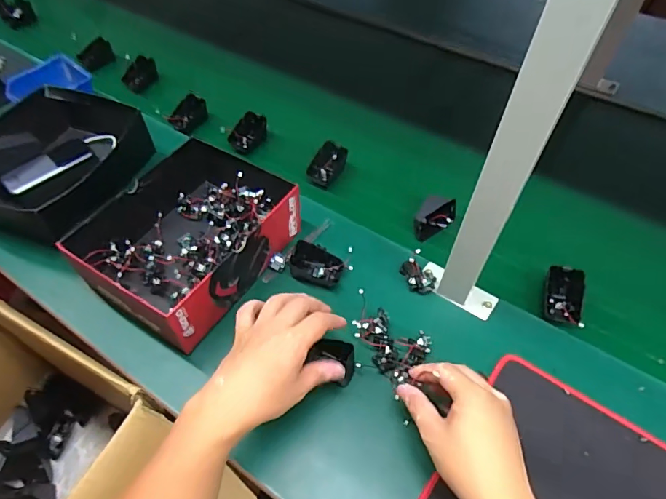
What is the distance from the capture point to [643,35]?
0.94m

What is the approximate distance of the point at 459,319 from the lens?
0.57 m

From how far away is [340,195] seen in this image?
685 mm

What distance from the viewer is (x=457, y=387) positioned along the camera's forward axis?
40.8 centimetres

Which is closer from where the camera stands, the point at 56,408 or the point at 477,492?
the point at 477,492

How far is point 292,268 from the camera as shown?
59.6 cm

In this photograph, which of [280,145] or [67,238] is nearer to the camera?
[67,238]

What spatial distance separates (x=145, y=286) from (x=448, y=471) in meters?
0.41

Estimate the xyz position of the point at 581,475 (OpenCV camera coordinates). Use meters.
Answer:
(0.252, 0.230, 0.461)

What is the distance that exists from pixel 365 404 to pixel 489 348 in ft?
0.54

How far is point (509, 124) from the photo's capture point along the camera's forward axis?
375mm

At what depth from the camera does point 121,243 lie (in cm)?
58.5

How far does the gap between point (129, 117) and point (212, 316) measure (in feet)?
1.10

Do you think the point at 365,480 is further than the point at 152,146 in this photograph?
No

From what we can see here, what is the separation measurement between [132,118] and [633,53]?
0.93 m

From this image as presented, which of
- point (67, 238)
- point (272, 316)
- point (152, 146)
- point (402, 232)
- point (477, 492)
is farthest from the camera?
point (152, 146)

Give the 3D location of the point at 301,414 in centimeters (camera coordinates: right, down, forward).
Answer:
(-3.6, 18.9, 50.7)

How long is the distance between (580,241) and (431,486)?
38.7 cm

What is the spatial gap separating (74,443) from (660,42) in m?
1.30

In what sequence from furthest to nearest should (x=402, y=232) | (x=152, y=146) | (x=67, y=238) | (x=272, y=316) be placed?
(x=152, y=146) > (x=402, y=232) > (x=67, y=238) > (x=272, y=316)

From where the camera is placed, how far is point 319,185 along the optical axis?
0.69m

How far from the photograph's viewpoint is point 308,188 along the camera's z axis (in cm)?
68.4

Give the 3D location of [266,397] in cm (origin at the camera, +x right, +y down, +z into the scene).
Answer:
(-5.9, 13.2, 39.6)
